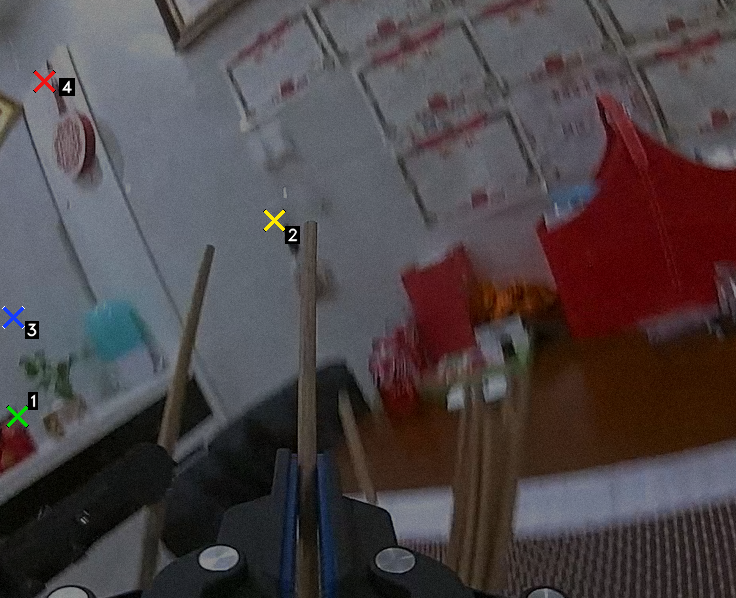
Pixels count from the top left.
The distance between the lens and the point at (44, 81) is 1.3 metres.
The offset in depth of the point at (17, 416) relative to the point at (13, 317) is -0.2 metres.
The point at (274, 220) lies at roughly 1.2 metres from the camera.
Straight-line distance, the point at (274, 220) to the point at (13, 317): 0.9 metres.
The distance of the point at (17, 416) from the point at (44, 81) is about 1.1 metres.
